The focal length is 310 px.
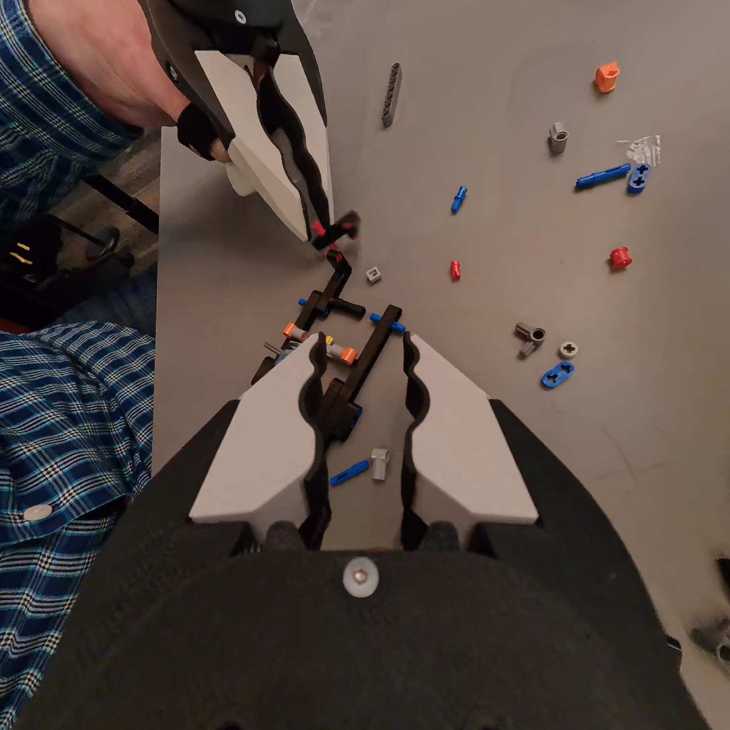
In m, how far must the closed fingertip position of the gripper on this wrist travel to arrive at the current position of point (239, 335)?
0.131

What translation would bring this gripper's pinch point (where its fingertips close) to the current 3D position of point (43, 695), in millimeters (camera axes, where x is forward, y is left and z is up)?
(-112, 43, -59)

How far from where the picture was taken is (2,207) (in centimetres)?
26.5

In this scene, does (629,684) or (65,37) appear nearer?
(629,684)

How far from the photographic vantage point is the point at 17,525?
15.6cm

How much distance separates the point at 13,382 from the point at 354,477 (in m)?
0.239

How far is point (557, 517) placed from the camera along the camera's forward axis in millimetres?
62

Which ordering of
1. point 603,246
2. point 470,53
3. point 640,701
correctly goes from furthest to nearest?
point 470,53 → point 603,246 → point 640,701

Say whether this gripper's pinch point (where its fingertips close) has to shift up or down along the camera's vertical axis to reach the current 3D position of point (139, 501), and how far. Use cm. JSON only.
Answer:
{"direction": "down", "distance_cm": 4.4}

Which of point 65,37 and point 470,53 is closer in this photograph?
point 65,37

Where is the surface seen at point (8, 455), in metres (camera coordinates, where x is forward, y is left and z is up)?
(0.176, 0.205, -0.052)

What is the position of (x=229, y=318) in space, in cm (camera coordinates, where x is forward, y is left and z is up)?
(24.7, 10.9, 3.7)

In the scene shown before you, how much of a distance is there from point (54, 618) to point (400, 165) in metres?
0.352

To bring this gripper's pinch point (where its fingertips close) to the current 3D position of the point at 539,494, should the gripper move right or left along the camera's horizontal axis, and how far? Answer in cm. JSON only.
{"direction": "right", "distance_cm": 3.7}

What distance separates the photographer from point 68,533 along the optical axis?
0.569ft

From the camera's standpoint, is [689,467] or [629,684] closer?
[629,684]

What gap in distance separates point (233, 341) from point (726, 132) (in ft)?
1.032

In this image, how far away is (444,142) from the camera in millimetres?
219

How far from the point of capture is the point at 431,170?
216mm

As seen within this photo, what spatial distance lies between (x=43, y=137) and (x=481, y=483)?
364 mm

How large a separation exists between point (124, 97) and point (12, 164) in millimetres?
117

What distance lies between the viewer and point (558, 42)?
0.207 metres

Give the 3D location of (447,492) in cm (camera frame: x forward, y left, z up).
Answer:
(6.7, -1.8, -2.8)

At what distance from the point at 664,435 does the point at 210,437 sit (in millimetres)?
178

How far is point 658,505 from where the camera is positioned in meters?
0.126

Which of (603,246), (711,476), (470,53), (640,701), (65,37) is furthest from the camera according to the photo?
(470,53)

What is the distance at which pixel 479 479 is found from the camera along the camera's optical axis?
70mm
